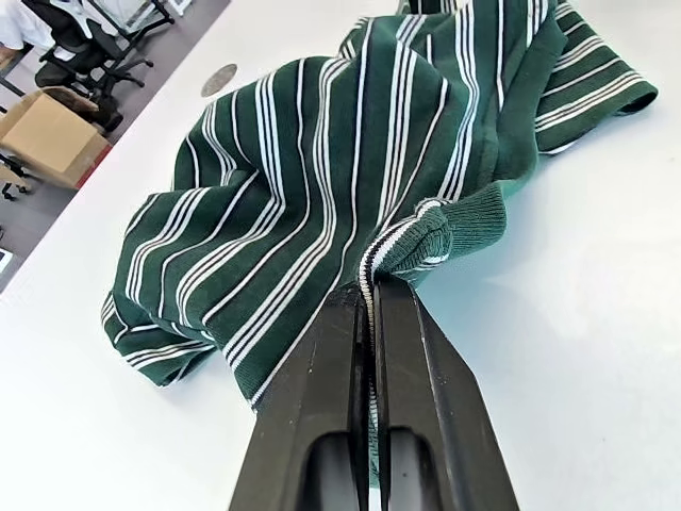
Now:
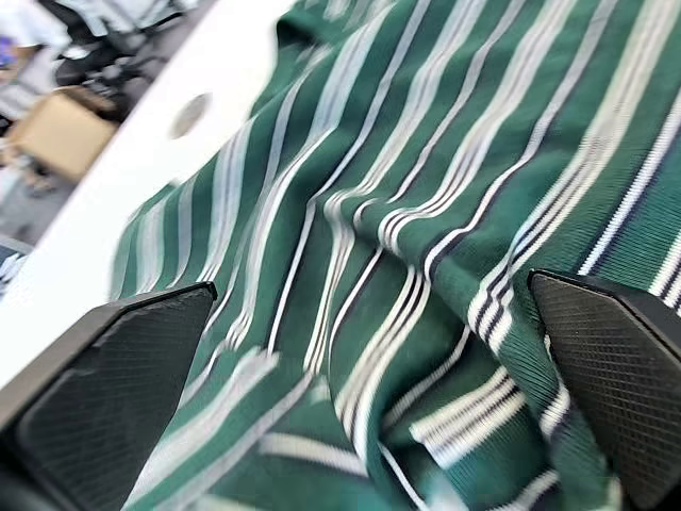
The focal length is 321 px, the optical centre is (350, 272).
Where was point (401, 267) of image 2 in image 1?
moved
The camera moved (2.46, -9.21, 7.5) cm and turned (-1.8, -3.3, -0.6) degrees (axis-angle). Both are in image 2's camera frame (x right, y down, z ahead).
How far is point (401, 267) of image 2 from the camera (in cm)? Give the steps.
Same point in image 1: it moved, so can't triangulate
Depth by eye ≈ 12.5 cm
